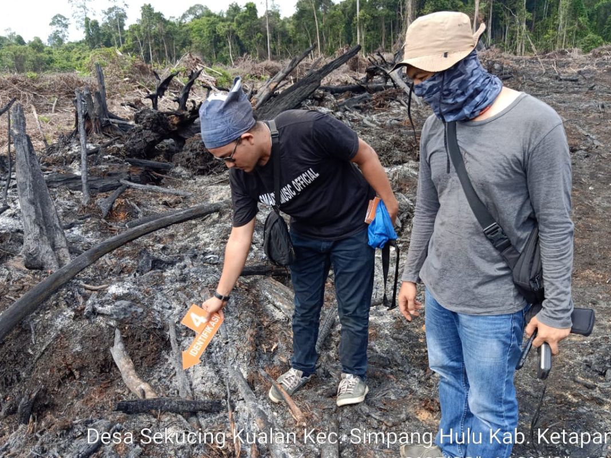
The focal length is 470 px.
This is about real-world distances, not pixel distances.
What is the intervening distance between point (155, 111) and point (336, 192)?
6240mm

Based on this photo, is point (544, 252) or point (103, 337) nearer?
point (544, 252)

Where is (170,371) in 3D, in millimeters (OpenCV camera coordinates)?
(-910, 966, 3145)

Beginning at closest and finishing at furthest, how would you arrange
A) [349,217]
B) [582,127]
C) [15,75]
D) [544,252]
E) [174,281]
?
[544,252] < [349,217] < [174,281] < [582,127] < [15,75]

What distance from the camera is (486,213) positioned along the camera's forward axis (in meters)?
1.65

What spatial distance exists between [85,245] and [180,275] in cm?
155

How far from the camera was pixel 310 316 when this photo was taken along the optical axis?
9.01 ft

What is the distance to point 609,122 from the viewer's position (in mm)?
10095

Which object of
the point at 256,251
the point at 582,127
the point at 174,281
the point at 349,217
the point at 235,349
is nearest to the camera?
the point at 349,217

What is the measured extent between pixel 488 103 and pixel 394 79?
465 inches

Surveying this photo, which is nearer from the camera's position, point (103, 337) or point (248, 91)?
point (103, 337)

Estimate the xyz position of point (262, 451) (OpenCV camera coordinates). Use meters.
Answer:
(-0.23, 1.21, 2.52)

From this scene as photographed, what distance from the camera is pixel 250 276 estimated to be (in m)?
4.14

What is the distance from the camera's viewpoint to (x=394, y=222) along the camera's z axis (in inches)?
103

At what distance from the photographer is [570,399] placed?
2737 mm

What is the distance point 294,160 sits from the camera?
227cm

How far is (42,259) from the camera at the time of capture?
419cm

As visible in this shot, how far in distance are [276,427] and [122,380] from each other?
111cm

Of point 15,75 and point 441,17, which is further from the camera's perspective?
point 15,75

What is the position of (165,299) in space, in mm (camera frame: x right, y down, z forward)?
(-1123, 568, 3736)

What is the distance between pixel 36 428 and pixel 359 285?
6.72 feet

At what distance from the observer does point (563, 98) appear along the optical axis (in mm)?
13304

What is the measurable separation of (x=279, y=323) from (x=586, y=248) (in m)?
3.46
